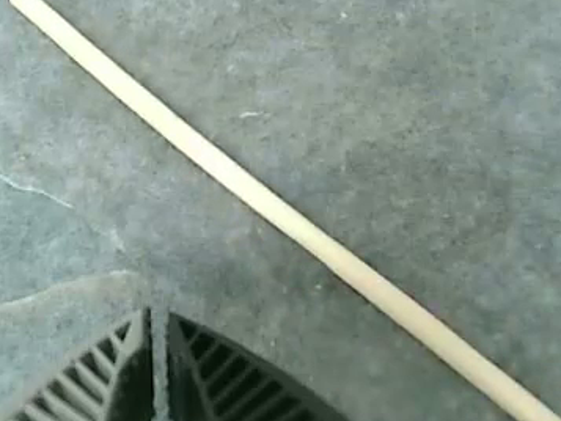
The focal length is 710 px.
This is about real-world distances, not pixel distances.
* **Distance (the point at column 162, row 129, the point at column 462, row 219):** 7.4cm
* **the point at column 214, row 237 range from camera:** 16.8cm
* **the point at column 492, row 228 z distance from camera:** 16.9cm
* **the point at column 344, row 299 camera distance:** 16.5cm
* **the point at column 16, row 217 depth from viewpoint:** 16.9cm
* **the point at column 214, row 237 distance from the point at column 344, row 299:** 3.4cm
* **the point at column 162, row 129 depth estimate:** 17.3cm
